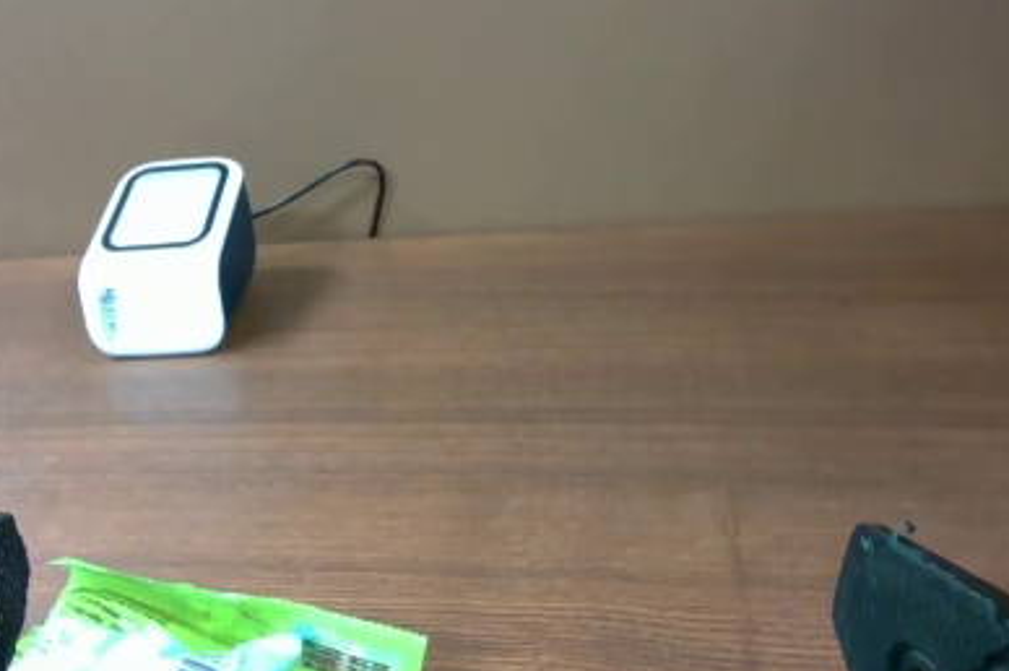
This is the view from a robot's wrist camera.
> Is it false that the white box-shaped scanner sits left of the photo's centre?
no
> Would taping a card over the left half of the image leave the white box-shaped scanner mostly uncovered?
no
